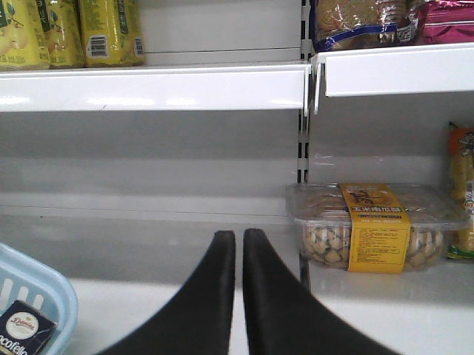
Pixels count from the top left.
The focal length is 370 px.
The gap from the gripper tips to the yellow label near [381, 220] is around forty-one centimetres.
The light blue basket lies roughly thirty-two centimetres from the fingertips.
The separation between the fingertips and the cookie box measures forty-four centimetres.
